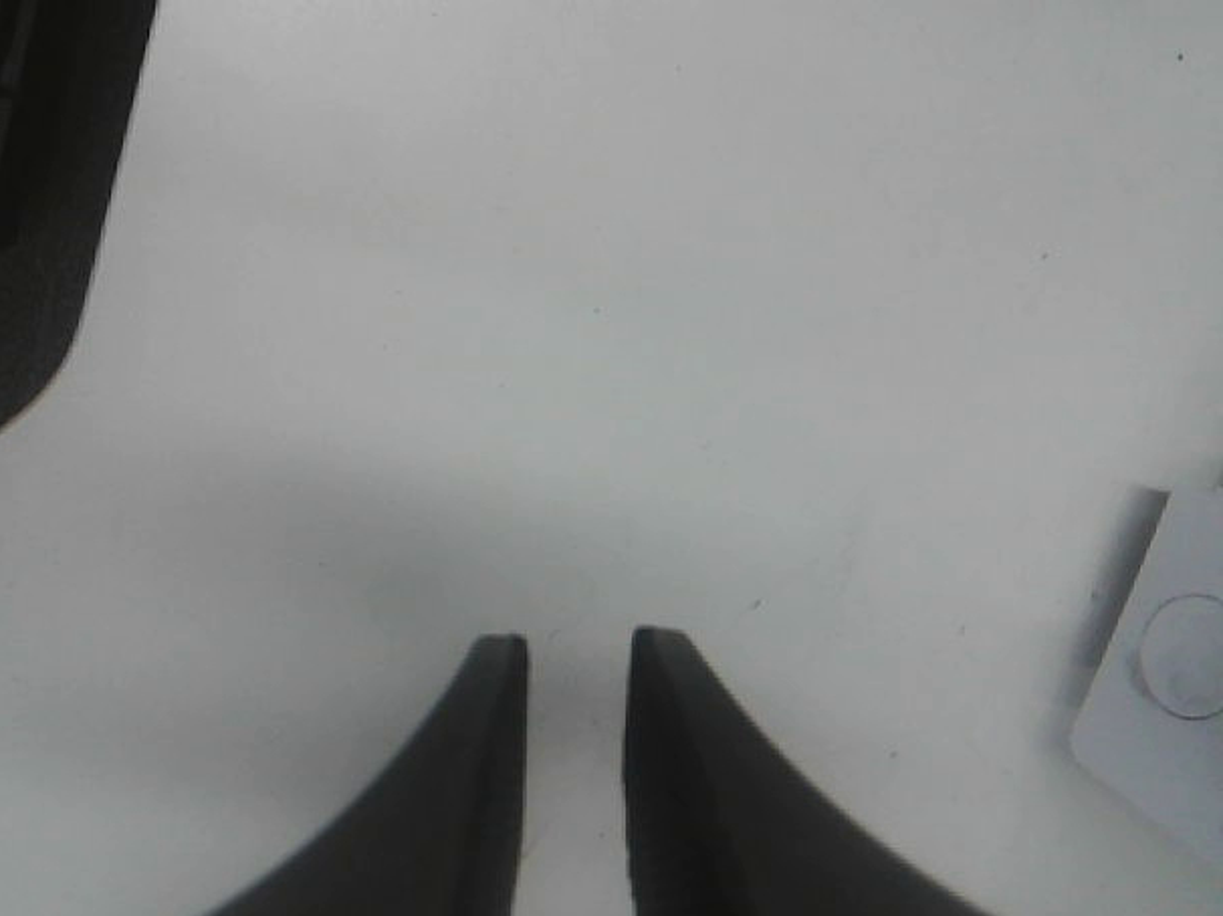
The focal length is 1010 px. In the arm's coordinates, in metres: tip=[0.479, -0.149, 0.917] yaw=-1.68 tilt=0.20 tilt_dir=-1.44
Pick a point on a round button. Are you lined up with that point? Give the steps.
Round button: at (1179, 656)
Going straight down, the gripper lands at: (447, 378)
Gap right in the image: about 0.213 m
Gap up in the image: about -0.084 m
Image right, in the arm's axes = (cos(yaw), sin(yaw)) = (cos(-1.68), sin(-1.68)) = (-0.109, -0.994)
Image up, in the arm's axes = (-sin(yaw), cos(yaw)) = (0.994, -0.109)
Move = gap right * image right + gap up * image up = 0.213 * (-0.109, -0.994) + (-0.084) * (0.994, -0.109) = (-0.107, -0.203) m
Target = tip + move = (0.479, -0.149) + (-0.107, -0.203) = (0.372, -0.352) m
Length of the move = sqrt((-0.107)^2 + (-0.203)^2) = 0.229 m
Lined up (within 0.02 m)? 0.229 >= 0.02, so no
